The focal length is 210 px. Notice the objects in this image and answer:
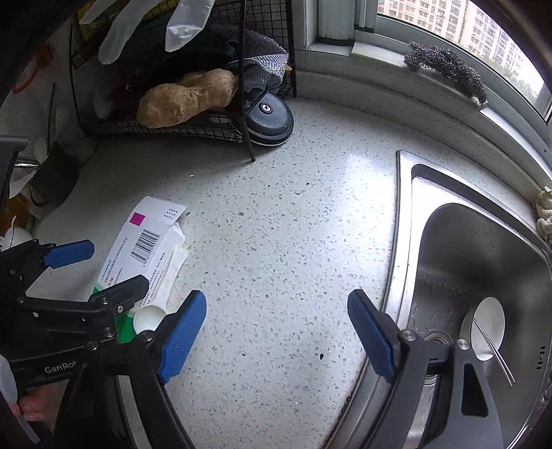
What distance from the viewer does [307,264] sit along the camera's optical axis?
16.1 cm

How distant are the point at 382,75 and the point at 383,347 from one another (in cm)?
29.2

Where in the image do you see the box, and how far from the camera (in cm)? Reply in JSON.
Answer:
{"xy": [145, 248], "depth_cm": 14.8}

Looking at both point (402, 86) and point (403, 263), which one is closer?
point (403, 263)

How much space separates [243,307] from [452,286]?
0.419m

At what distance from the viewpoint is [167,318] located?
8.4cm

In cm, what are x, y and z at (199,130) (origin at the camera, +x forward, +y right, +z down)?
(19.7, -8.4, -11.3)

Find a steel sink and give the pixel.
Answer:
(483, 242)

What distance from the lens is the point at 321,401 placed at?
0.115m

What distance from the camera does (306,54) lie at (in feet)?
0.669

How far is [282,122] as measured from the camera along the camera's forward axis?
20.7 cm

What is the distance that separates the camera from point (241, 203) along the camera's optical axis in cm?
18.9

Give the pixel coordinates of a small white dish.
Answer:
(490, 327)

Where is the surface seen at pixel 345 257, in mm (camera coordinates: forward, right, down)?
(162, 54, 18)

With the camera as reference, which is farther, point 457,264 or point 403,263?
point 457,264

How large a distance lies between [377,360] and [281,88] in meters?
0.313

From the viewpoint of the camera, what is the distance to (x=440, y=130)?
20.6cm

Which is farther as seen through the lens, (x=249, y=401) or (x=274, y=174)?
(x=274, y=174)

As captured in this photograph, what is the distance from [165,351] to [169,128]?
23.9cm

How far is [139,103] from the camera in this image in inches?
5.58
